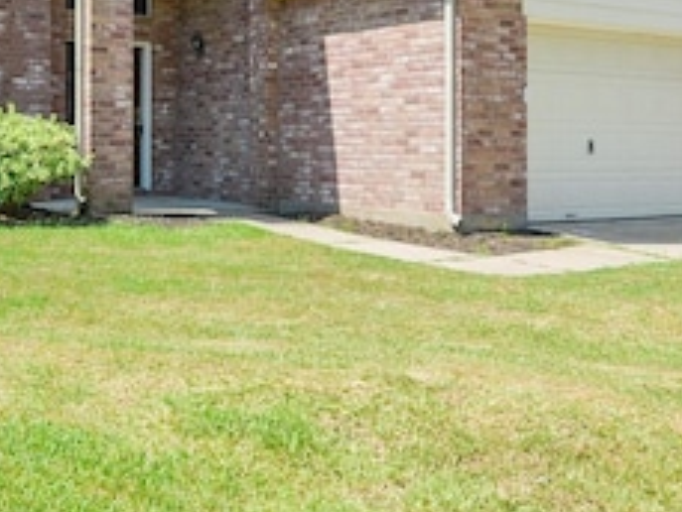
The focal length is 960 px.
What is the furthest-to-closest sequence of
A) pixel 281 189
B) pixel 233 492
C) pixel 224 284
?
pixel 281 189 → pixel 224 284 → pixel 233 492

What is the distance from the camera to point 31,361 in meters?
4.94

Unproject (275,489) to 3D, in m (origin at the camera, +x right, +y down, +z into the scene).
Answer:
(-0.26, 0.82, 3.57)

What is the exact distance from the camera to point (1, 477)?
132 inches

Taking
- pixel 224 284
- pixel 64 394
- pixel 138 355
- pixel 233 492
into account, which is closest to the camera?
pixel 233 492

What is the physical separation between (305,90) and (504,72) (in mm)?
2812

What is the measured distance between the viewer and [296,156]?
515 inches

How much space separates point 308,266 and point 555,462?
4874mm

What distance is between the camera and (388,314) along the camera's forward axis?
6.92 meters

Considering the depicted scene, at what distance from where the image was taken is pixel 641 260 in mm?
10302

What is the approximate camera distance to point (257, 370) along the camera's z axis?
5026 mm

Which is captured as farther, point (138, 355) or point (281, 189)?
point (281, 189)

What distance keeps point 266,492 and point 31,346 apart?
2.28 meters

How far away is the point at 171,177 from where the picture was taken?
1523 cm

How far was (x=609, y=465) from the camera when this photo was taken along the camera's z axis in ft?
13.6

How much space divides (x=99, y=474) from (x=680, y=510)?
6.69 feet

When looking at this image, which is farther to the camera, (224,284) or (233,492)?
(224,284)

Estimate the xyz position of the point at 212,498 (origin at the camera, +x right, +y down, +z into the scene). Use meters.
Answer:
(-0.46, 0.83, 3.42)

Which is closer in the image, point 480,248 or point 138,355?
point 138,355

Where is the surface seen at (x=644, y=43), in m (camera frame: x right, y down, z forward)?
(3.81, -2.80, 13.21)

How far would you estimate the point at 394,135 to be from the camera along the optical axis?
11.7m

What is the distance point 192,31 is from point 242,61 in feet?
5.14

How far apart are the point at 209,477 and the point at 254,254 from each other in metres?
5.80
